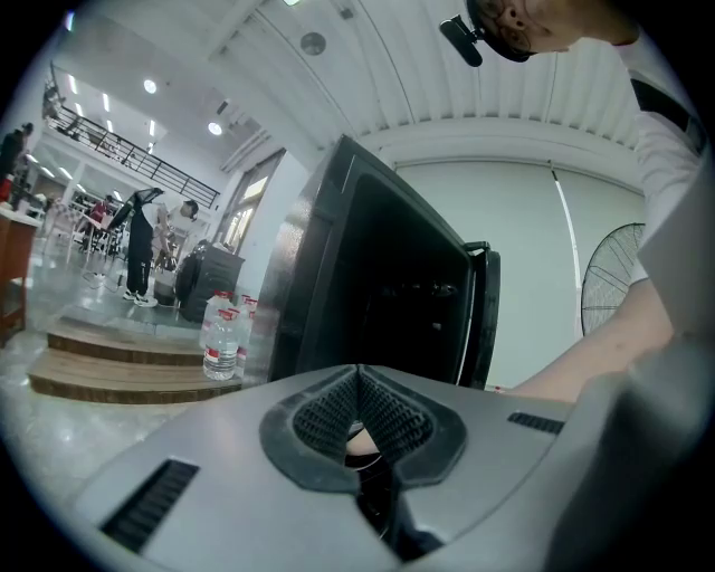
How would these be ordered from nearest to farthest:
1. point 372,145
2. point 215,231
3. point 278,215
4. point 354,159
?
point 354,159 < point 372,145 < point 278,215 < point 215,231

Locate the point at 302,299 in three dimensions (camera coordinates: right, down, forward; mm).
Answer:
(-48, 14, 142)

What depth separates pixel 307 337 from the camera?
144mm

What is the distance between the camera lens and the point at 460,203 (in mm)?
1464

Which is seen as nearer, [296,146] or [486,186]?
[486,186]

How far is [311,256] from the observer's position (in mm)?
147

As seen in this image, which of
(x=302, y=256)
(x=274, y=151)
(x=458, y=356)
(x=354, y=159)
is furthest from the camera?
(x=274, y=151)

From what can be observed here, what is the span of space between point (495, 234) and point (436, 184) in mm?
849

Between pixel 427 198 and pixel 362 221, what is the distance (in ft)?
5.809

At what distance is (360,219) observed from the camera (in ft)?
0.879

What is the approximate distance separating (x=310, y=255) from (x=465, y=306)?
35.8cm

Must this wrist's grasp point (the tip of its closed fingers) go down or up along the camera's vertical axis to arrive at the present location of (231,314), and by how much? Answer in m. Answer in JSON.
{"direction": "down", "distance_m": 0.193}

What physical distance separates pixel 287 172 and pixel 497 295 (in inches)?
148.82

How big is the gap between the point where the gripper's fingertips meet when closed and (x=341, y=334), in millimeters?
424

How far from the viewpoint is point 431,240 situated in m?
0.297

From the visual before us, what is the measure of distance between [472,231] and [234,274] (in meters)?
2.814

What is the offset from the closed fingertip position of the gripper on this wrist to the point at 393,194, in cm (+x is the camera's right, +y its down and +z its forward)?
(4.2, -17.6, 10.5)

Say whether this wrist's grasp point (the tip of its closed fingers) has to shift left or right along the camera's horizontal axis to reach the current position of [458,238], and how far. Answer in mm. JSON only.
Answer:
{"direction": "right", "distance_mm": 208}

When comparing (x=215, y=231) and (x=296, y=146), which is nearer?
(x=296, y=146)

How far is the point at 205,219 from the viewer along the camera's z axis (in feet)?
16.411

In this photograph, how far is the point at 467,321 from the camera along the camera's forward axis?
34.2 cm

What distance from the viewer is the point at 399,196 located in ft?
0.716

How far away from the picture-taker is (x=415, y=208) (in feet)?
0.778

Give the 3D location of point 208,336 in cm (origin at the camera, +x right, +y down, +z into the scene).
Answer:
(-118.2, 42.3, 105.4)

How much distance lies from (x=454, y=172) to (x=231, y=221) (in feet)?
19.166

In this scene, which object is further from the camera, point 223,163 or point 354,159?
point 223,163

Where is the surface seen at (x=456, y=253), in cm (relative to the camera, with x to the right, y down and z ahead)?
(20.9, -6.5, 32.7)
